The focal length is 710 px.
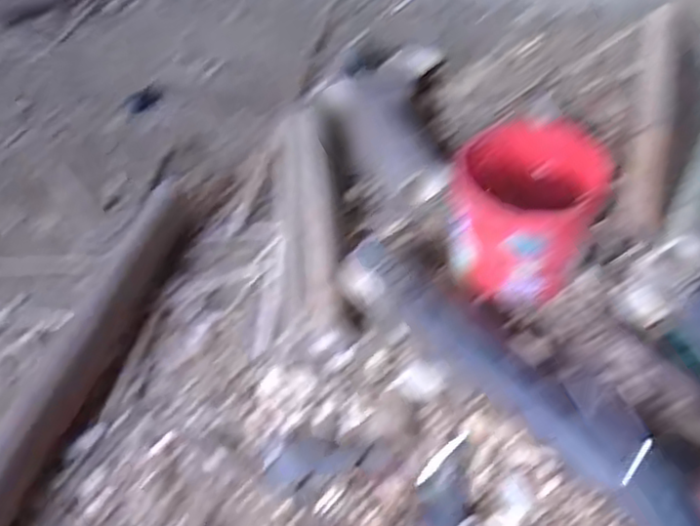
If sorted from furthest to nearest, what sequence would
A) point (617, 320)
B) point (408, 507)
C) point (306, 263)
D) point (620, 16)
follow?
1. point (620, 16)
2. point (306, 263)
3. point (617, 320)
4. point (408, 507)

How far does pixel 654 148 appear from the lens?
0.802m

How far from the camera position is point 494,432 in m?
0.660

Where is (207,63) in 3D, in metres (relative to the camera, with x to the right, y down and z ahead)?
(-0.220, -0.307, 1.092)

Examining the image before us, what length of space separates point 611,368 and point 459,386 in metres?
0.141

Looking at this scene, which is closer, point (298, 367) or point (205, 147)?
point (298, 367)

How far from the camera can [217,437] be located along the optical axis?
0.681 meters

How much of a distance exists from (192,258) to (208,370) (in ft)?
0.573

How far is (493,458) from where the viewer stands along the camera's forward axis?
646 millimetres

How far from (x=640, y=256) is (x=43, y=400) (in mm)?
614

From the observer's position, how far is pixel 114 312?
2.536 feet

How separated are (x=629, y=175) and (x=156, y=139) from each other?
0.630 m

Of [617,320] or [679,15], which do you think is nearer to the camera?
[617,320]

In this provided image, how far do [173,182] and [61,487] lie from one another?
391mm

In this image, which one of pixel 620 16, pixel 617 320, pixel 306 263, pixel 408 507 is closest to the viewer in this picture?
pixel 408 507

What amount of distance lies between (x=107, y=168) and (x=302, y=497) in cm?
56.7

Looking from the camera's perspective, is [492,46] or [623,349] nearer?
[623,349]

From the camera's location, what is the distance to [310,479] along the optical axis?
649mm

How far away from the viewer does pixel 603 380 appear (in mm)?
654

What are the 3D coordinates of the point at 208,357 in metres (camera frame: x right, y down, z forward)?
(-0.151, 0.101, 0.754)

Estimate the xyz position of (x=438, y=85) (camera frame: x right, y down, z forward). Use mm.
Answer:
(126, -252, 1009)

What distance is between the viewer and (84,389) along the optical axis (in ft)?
2.407

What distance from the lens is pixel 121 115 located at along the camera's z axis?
3.432 feet
